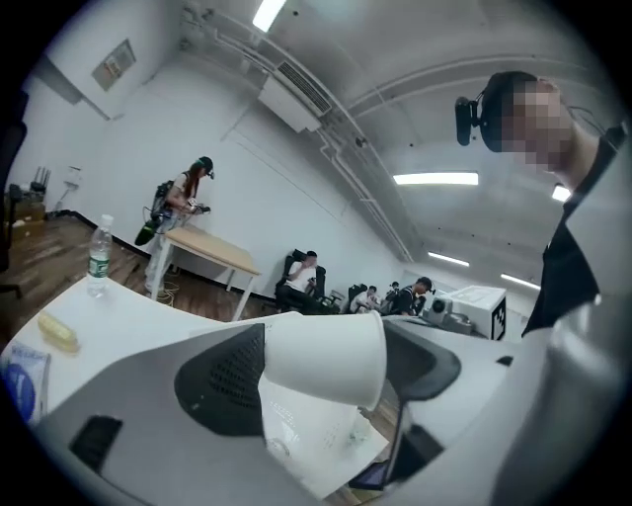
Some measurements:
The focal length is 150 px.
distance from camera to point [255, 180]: 209 cm
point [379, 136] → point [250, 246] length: 299 cm
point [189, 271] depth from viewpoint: 181 cm
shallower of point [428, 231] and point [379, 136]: point [379, 136]
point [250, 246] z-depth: 231 cm
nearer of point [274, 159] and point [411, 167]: point [274, 159]
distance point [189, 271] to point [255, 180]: 171 cm
